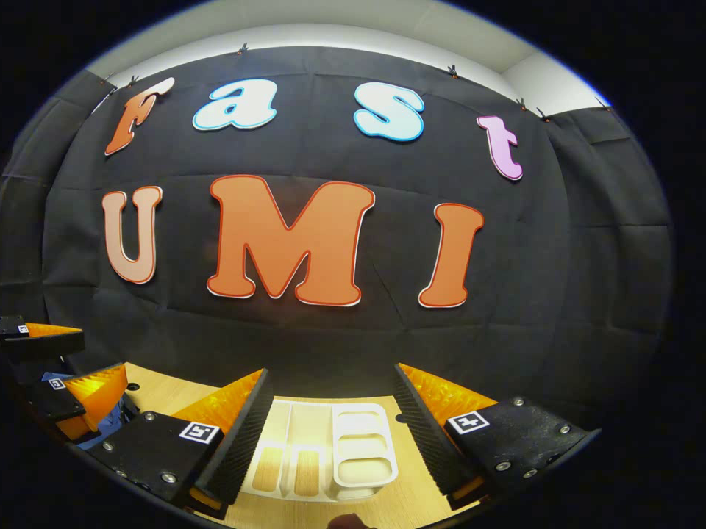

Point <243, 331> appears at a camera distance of 0.534 m.
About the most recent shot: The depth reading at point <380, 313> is 0.557 m.
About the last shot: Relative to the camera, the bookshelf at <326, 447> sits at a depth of 0.378 m.
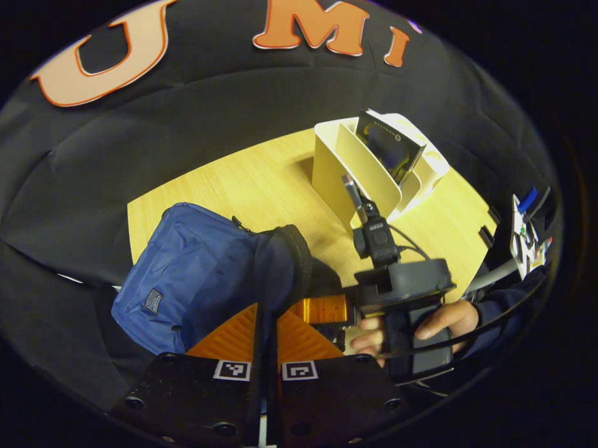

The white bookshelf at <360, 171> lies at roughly 0.450 m from the camera.
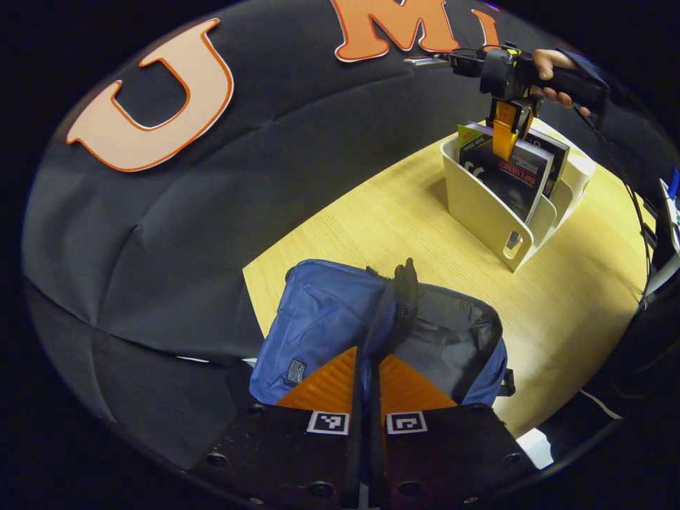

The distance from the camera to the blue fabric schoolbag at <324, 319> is 0.366 m.
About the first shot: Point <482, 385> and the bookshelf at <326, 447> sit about 0.609 m from each other.
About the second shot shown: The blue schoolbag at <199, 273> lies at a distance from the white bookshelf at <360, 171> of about 0.432 m.
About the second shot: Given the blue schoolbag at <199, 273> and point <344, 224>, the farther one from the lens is point <344, 224>.
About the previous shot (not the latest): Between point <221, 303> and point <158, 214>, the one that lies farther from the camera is point <158, 214>.
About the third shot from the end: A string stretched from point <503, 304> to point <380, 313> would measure 0.394 m.
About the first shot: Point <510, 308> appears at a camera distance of 0.609 m.
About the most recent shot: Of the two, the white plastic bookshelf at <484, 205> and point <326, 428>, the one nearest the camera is point <326, 428>.
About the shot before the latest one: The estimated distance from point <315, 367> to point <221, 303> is 0.282 m.
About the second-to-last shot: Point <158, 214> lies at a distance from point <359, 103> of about 0.823 m.
